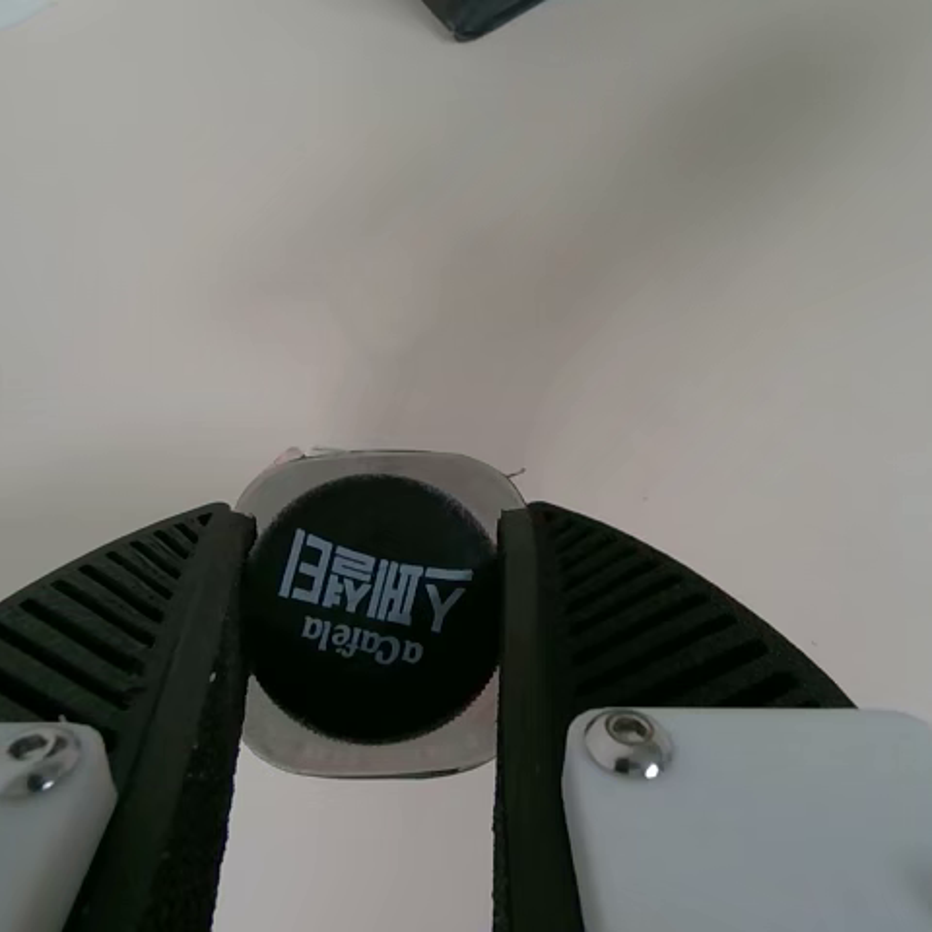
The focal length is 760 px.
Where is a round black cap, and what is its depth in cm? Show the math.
Location: (367, 610)
Endpoints: (370, 476), (370, 742)
Size in pixels = 742 - 476 = 266 px
Real size ~ 3.8 cm
Distance = focal length * real size / size in pixels = 760 * 3.8 / 266 = 10.9 cm
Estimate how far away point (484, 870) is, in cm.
26.7
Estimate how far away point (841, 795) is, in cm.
6.3
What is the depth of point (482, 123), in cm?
35.2
